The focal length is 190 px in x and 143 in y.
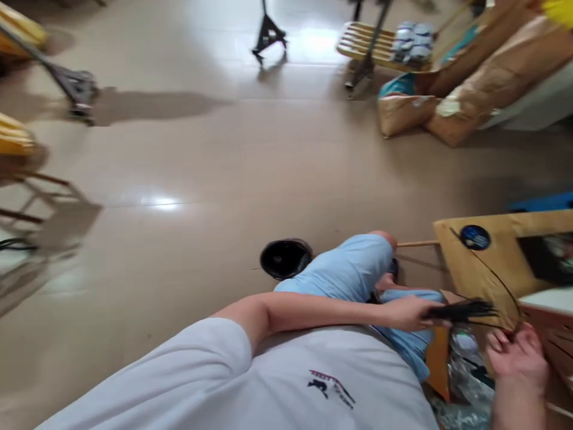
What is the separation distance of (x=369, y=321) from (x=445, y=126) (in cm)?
194.7

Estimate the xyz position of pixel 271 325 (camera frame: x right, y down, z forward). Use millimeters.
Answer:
(-24, 248, 321)

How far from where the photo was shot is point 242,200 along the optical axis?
1.365 meters

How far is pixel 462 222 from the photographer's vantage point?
0.465 metres

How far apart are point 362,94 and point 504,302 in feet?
7.189

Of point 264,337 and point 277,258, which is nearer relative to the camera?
point 264,337

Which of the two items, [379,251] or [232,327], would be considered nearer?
[232,327]

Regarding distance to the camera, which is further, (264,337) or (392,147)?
(392,147)

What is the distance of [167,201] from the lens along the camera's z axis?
4.668 feet

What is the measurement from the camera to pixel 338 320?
32.5 cm

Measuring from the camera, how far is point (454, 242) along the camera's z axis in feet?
1.503

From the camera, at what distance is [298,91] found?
1428 mm

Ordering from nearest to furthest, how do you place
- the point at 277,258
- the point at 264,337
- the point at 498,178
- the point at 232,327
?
the point at 232,327 → the point at 264,337 → the point at 277,258 → the point at 498,178

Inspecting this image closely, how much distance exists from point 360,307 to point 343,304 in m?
0.033

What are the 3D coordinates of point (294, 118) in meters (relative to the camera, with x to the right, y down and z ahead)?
(0.068, -0.933, 1.405)

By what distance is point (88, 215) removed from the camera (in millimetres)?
1483

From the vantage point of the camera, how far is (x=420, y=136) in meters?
1.503

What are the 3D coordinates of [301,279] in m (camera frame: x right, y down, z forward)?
(0.043, 0.227, 0.491)

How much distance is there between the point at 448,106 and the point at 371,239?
1.664 metres

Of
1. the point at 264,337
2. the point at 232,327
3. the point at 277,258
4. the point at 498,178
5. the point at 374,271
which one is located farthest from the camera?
the point at 498,178

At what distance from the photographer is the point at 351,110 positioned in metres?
1.611

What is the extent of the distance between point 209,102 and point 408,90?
5.069ft

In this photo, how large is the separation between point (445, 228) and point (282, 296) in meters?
0.497
